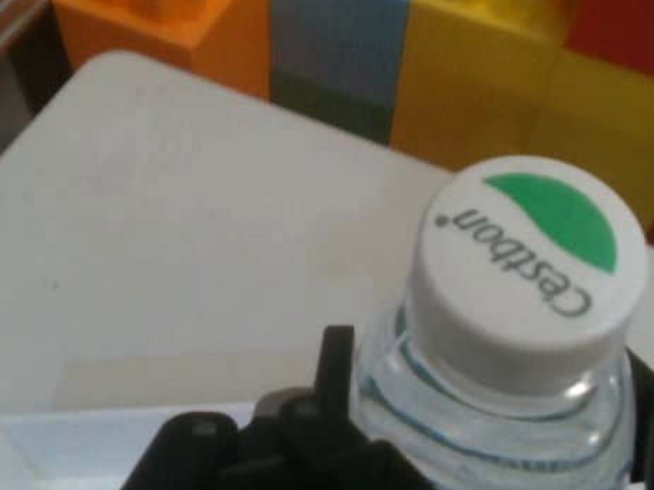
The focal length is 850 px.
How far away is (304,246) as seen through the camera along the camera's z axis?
55.7 cm

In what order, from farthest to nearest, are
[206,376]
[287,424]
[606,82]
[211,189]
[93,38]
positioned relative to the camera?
[93,38], [606,82], [211,189], [206,376], [287,424]

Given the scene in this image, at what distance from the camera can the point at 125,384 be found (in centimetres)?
49.8

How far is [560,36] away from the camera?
0.754 meters

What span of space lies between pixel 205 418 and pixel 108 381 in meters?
0.381

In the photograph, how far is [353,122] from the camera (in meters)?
0.969

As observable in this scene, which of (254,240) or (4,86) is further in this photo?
(4,86)

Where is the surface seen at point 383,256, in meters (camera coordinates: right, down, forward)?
(0.037, 0.007, 0.556)

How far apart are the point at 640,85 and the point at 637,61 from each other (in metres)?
0.024

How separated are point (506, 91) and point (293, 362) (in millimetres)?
409

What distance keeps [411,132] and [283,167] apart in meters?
0.353

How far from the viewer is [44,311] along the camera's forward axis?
0.521 m

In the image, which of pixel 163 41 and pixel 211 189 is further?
pixel 163 41

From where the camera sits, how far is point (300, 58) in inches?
36.95

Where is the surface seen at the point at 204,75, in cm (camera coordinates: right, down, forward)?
(-12.4, -17.2, 85.7)

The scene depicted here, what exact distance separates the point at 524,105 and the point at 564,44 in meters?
0.075

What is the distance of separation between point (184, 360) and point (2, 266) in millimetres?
135

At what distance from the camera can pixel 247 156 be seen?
0.597 metres

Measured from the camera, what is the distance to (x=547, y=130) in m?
0.809

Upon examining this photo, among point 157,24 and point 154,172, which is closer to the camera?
point 154,172

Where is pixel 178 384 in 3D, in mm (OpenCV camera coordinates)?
(-86, 82, 500)

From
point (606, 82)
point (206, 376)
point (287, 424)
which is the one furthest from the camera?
point (606, 82)

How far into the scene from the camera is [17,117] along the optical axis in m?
0.972
